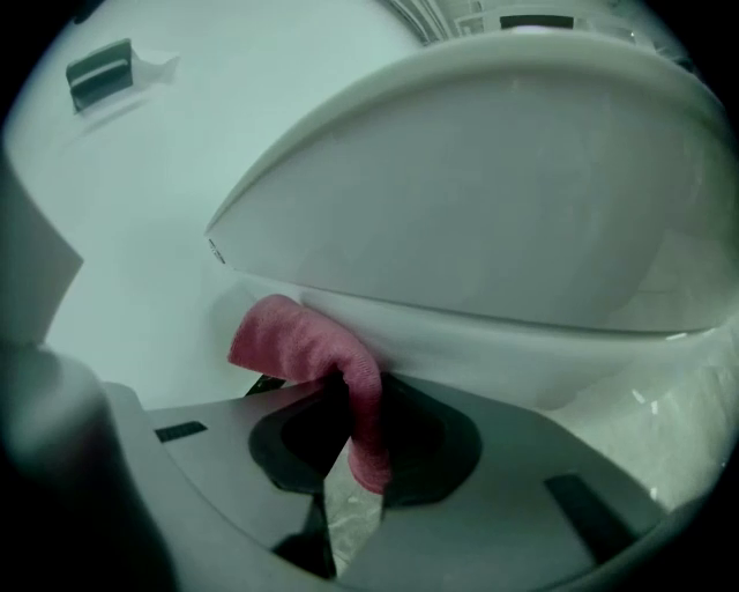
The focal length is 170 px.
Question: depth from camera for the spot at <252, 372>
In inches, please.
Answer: 16.8 in

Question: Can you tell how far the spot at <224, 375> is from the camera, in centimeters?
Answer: 36.7 cm

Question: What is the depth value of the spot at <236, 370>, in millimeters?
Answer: 392 mm

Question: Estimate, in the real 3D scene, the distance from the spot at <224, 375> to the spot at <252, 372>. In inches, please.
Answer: 3.2 in

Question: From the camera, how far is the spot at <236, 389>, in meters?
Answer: 0.388 m

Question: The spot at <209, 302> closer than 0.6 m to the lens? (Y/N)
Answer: Y

